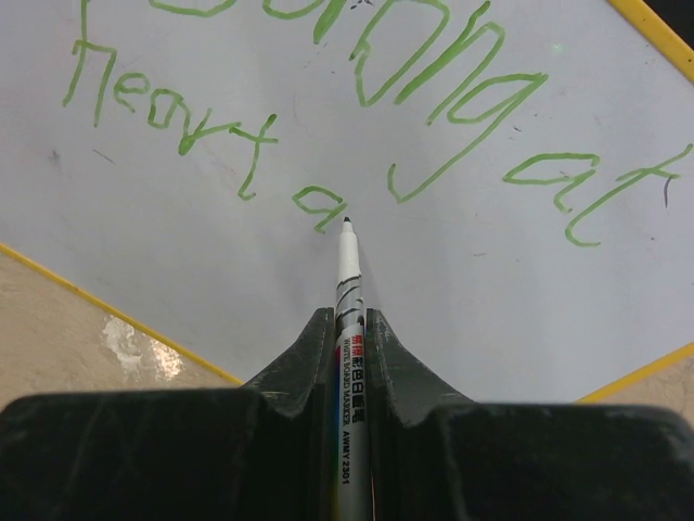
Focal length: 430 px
Q1. The spot at <270, 282> farther than the marker at <349, 282> by? Report lengths in centimetres. Roughly is fine.
A1. 6 centimeters

Q2. From the camera, how far is the spot at <595, 370>? Report lengths in centimetres. Roughly is fine.
A2. 20 centimeters

Q3. i need the depth for the spot at <401, 72>
Report lengths in centimetres. Roughly is fine.
A3. 15 centimeters

Q4. Please report the distance between the lens and the spot at <650, 210>. Report lengths in centimetres. Roughly is fine.
A4. 16 centimeters

Q5. Tell me the distance between the camera and the spot at <205, 207>. Report lengths in centimetres. Roughly is fine.
A5. 20 centimeters

Q6. Tell me the distance between the camera and the spot at <256, 318>. Report lengths in centimetres. Roughly is fine.
A6. 23 centimeters

